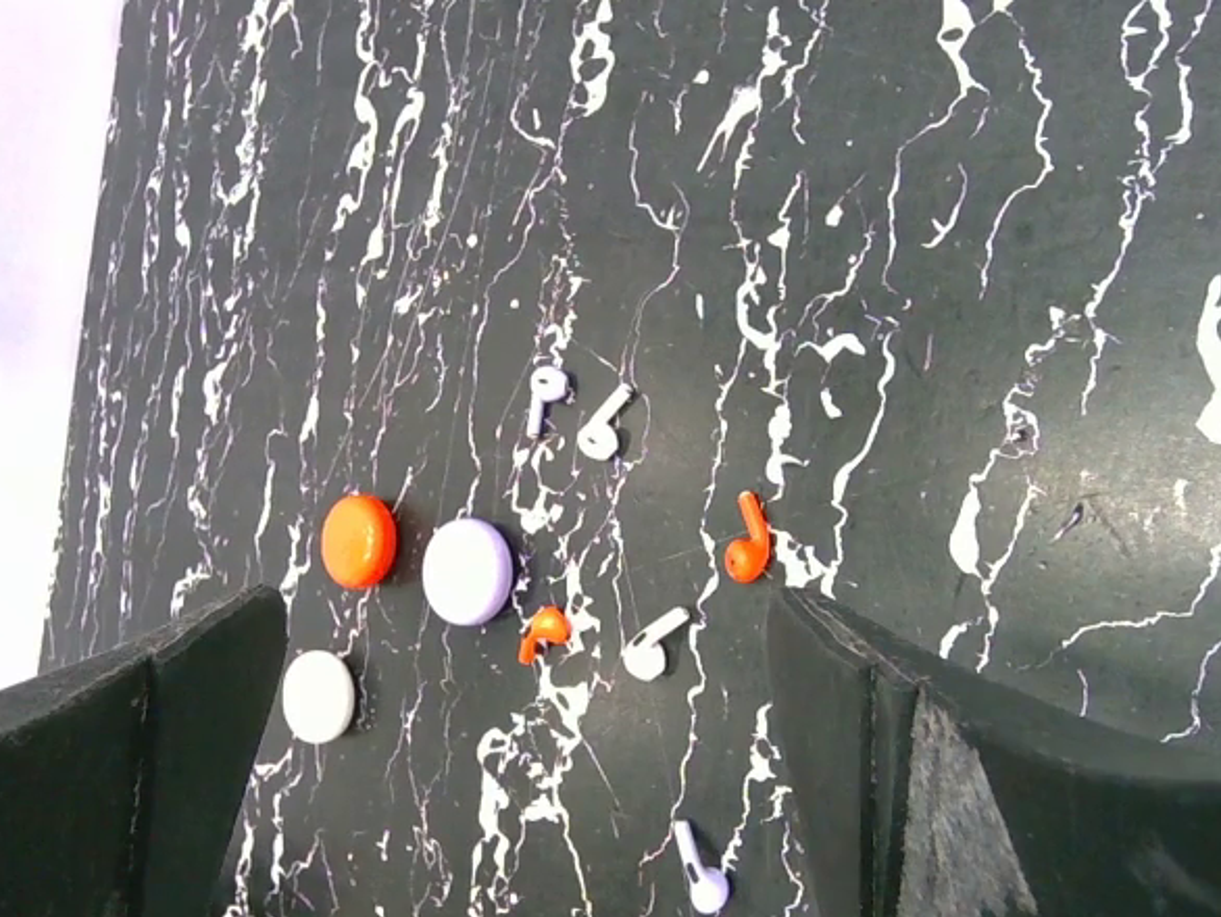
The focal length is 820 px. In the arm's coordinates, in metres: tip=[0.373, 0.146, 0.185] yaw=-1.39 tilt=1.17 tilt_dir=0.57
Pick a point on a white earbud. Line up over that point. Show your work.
White earbud: pixel (707, 886)
Going straight down, the gripper lands at: (861, 609)
Error right in the picture ≈ -0.057 m
Error up in the picture ≈ -0.099 m
Picture right, in the arm's axes = (cos(yaw), sin(yaw)) = (cos(-1.39), sin(-1.39)) = (0.180, -0.984)
Picture up, in the arm's axes = (-sin(yaw), cos(yaw)) = (0.984, 0.180)
Move = error right × picture right + error up × picture up = -0.057 × (0.180, -0.984) + (-0.099) × (0.984, 0.180) = (-0.108, 0.038) m
Goal = tip + move = (0.373, 0.146) + (-0.108, 0.038) = (0.265, 0.184) m
Length of the move = √((-0.108)² + 0.038²) = 0.114 m
Lined up already (within 0.02 m)? 0.114 ≥ 0.02, so no
